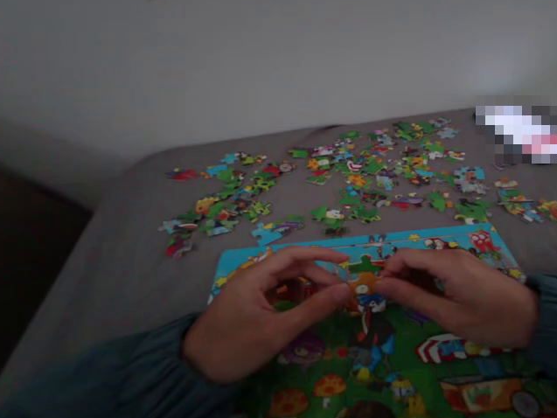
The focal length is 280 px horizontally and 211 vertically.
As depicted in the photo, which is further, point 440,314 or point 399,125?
point 399,125

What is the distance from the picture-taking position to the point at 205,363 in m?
0.200

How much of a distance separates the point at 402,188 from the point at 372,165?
0.067m

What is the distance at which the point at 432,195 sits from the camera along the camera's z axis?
0.311 meters

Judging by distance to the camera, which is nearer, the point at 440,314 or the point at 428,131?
the point at 440,314

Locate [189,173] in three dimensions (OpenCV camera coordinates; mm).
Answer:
(-119, -70, 447)

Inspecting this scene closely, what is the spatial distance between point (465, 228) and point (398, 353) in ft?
0.547

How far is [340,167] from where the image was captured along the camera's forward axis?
15.07 inches

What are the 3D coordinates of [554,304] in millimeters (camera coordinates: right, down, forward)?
(170, 83, 147)

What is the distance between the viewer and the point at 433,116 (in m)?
0.393

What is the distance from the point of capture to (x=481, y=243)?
257 millimetres

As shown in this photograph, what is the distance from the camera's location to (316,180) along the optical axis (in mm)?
378

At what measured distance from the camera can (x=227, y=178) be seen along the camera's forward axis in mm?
418

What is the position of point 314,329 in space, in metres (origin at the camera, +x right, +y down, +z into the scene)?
(0.034, 0.137, 0.263)

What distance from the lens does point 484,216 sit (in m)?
0.275

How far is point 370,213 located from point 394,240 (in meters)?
0.051

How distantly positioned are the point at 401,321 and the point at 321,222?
6.08 inches

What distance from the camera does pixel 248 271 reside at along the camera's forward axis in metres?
0.214

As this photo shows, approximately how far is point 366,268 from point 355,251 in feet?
0.306

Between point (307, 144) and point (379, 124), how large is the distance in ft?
0.418
